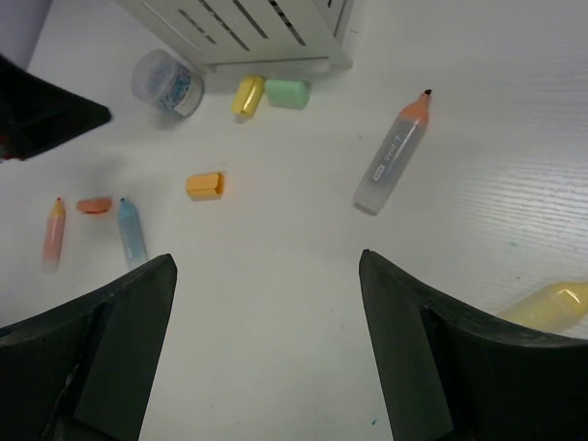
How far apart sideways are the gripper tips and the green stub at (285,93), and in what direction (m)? 0.011m to the right
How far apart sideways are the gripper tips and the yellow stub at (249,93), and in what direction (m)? 0.024m to the left
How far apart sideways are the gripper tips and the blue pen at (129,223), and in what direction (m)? 0.163m to the left
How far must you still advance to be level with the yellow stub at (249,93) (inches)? 9.9in
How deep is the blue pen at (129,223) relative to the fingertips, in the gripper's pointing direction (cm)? 18.4cm
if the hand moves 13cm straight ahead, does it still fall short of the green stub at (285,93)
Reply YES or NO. YES
